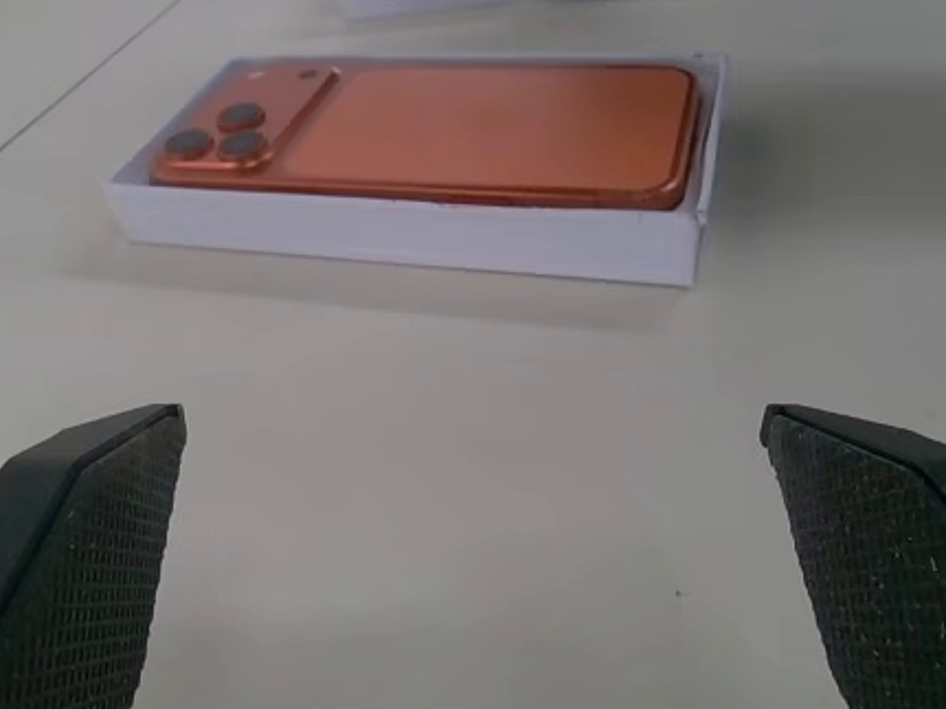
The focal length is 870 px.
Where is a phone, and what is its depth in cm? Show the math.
Position in the image: (446, 132)
Endpoints: (173, 122), (695, 138)
Size in pixels = sqrt((695 - 173)^2 + (138 - 122)^2) = 522 px
True size: about 15.9 cm
Distance = focal length * true size / size in pixels = 870 * 15.9 / 522 = 26.5 cm
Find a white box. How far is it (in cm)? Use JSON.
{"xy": [554, 242], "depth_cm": 21.7}
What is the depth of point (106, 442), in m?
0.081
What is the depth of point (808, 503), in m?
0.091
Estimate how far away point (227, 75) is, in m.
0.298
